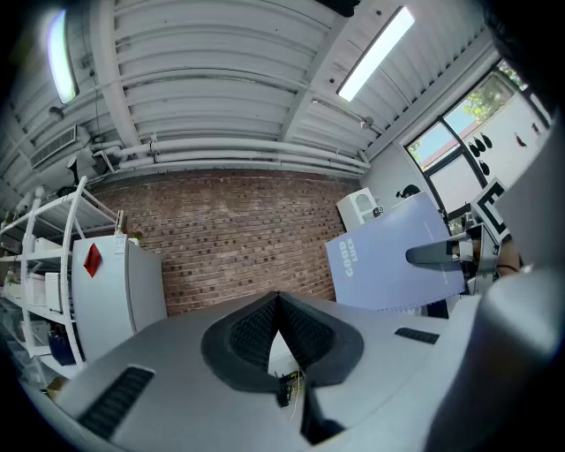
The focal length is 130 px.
Please report the distance between the lens and point <264, 192>. Use metres. Just the number.
=> 1.63
So how far away from us is point <173, 214> in this picture? Use metres. Just the number.
=> 1.15
In terms of depth, which comes first from the camera: point <375, 177> or point <244, 146>?
=> point <244, 146>
Next: point <380, 156> or point <198, 262>, which is closer to the camera?
=> point <198, 262>
